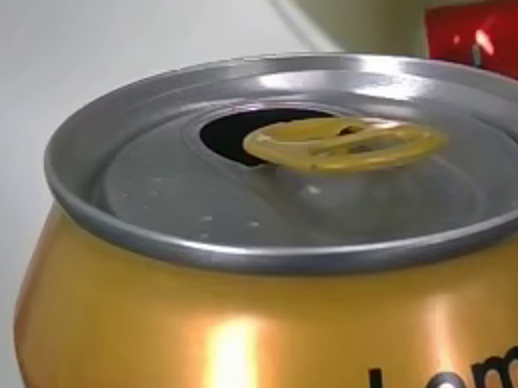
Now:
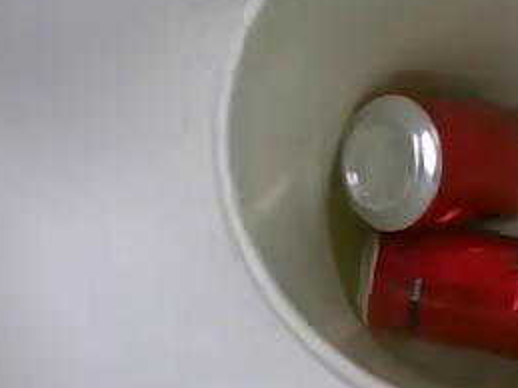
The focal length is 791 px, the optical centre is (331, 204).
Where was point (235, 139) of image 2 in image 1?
out of view
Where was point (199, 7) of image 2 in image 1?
out of view
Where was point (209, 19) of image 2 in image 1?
out of view
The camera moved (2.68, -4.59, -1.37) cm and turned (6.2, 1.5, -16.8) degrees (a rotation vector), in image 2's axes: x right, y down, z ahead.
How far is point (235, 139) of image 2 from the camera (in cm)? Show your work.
Match in image 1: out of view, so can't triangulate
Depth ≈ 27.2 cm
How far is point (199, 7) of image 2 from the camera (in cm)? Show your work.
Match in image 1: out of view, so can't triangulate
Depth ≈ 56.6 cm
